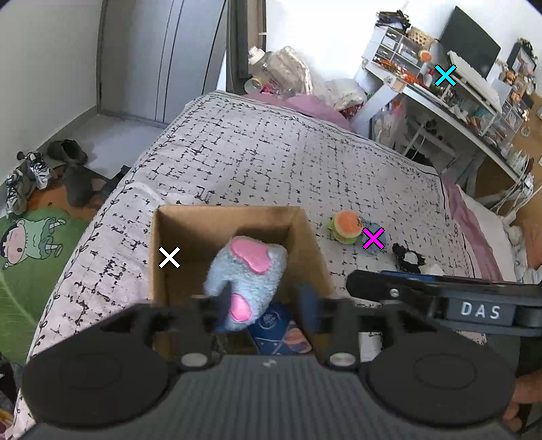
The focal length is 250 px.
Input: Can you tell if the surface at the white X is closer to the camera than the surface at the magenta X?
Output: yes
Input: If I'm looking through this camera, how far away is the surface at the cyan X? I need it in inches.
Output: 29.6 inches
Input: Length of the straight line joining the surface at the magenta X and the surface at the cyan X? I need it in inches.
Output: 37.4 inches
